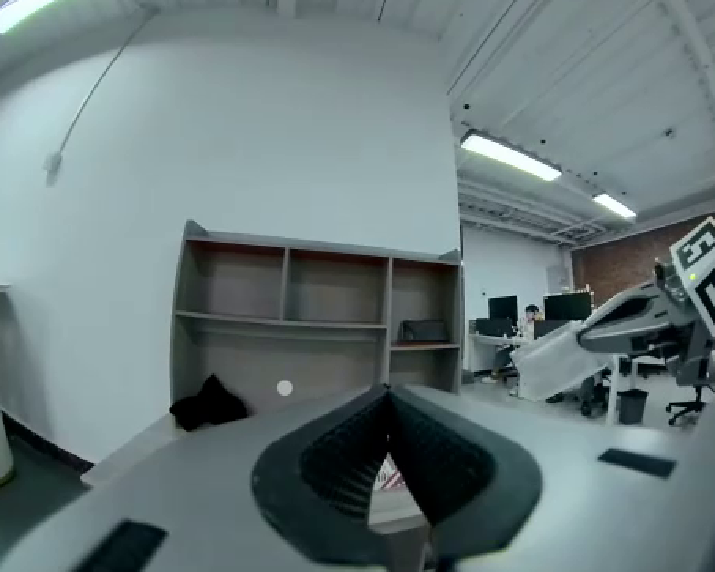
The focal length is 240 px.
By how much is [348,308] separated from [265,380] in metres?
0.367

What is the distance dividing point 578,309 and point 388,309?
8.208 feet

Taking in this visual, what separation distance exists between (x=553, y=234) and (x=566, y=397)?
10.569ft

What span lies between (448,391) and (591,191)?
12.638 ft

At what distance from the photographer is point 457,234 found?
0.925 meters

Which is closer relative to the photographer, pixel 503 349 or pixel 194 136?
pixel 194 136

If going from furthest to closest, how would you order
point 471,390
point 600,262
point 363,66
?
point 600,262
point 471,390
point 363,66

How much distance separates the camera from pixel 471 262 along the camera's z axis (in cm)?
387.8

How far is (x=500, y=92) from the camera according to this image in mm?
1440

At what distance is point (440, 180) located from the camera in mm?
935

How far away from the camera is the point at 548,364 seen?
0.729 feet

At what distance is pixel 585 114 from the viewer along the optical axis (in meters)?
1.323

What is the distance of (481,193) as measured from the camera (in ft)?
9.315

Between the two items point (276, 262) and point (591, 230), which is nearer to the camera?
point (276, 262)

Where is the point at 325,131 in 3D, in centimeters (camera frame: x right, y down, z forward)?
(-14.4, -62.5, 85.7)

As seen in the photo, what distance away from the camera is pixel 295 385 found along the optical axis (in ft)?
2.504

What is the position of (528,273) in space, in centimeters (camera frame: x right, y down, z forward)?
(337.0, -20.1, 401.2)

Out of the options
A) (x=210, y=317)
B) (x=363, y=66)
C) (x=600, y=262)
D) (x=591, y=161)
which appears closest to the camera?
(x=210, y=317)

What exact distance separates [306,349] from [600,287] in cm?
590.7

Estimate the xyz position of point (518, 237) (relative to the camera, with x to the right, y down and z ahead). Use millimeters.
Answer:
(3225, -947, 4061)

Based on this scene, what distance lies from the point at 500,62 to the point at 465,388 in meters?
3.948

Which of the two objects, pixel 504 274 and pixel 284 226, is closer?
pixel 284 226

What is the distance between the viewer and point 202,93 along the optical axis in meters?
0.778
